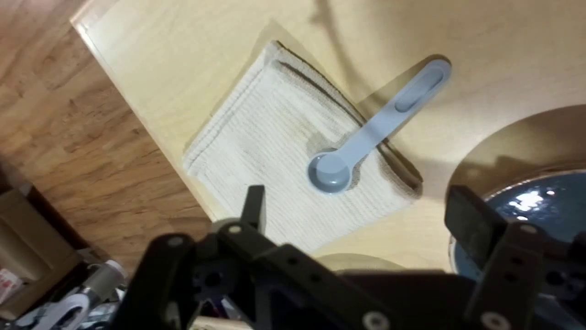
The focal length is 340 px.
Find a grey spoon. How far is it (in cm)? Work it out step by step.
Location: (373, 133)
Edges: (315, 187), (443, 59)
Apparent size = sqrt((443 - 315)**2 + (187 - 59)**2) = 181 px
Physical size ~ 14.9 cm
Distance from the camera = focal length * physical size / apparent size = 340 * 14.9 / 181 = 28.0 cm
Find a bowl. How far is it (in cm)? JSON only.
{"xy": [563, 197], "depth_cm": 24.9}
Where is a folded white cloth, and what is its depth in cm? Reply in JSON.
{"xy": [270, 133], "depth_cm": 32.8}
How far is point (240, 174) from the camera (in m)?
0.373
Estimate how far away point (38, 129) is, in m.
2.345
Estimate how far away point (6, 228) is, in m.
2.802
